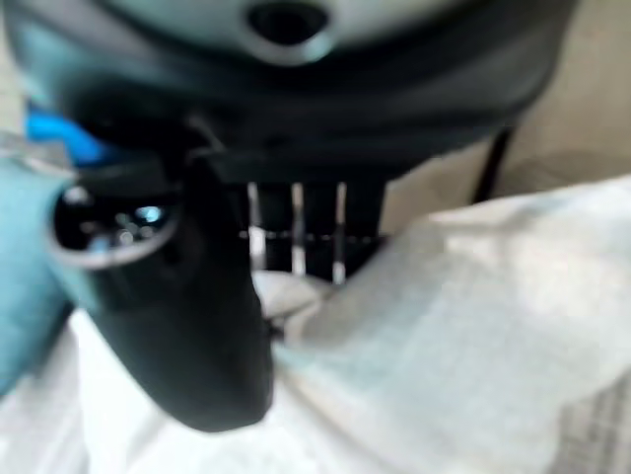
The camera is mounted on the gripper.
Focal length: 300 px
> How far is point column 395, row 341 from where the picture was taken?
0.106 m
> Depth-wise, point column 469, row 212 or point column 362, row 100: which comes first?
point column 362, row 100
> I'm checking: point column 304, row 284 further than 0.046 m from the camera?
yep
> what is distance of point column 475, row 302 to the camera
0.110 m
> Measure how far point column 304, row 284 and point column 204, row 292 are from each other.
0.053 m
